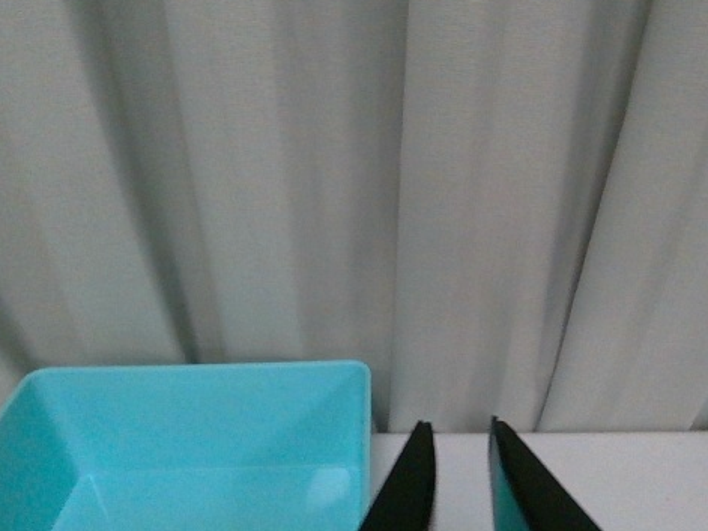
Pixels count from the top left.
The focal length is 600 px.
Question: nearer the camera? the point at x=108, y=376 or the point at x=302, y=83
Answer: point at x=302, y=83

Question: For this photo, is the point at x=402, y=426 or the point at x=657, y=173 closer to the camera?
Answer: point at x=657, y=173

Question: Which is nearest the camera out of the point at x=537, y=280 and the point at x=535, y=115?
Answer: point at x=535, y=115

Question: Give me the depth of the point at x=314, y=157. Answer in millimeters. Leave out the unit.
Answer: 368

